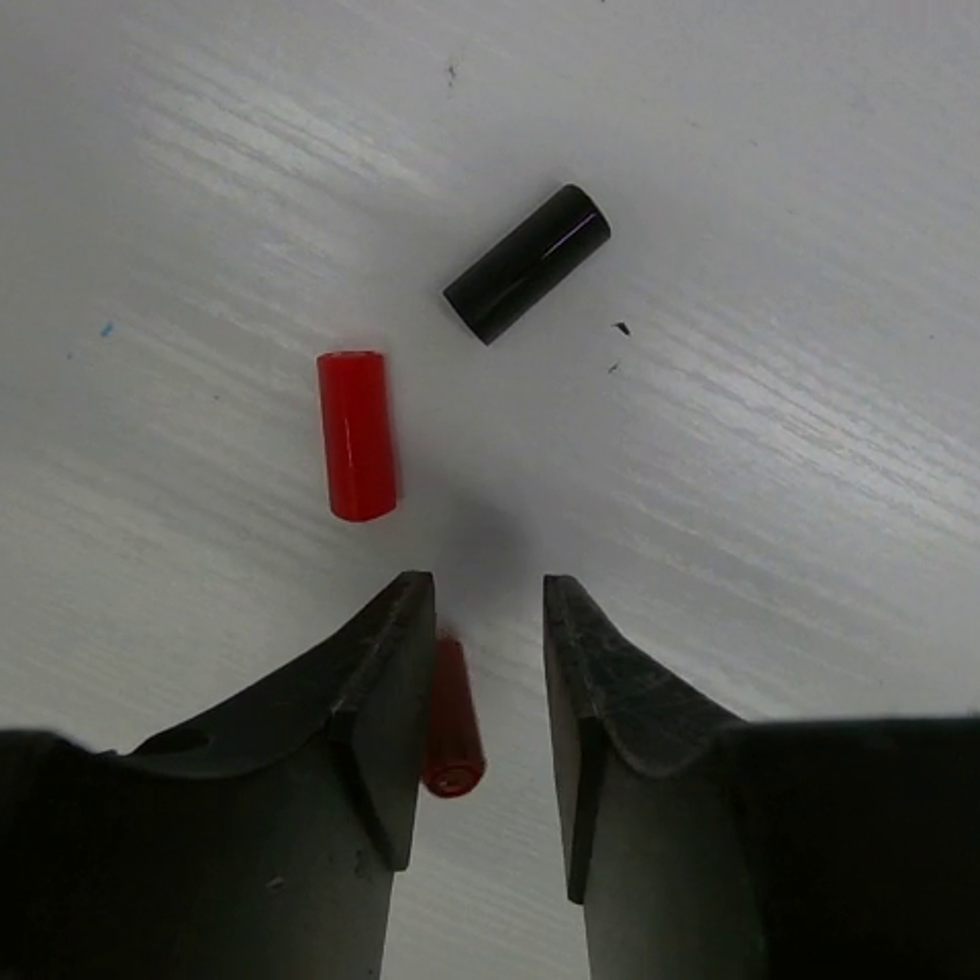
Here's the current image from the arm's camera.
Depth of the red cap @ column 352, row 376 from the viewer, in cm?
14.2 centimeters, roughly.

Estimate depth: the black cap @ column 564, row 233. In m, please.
Its depth is about 0.138 meters.

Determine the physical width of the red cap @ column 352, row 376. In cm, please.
1.2 centimeters or so.

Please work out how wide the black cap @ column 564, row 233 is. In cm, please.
1.2 centimeters, roughly.

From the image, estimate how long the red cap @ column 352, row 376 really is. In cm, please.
Probably 3.1 centimeters.

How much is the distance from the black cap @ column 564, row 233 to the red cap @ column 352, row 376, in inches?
~1.8 inches

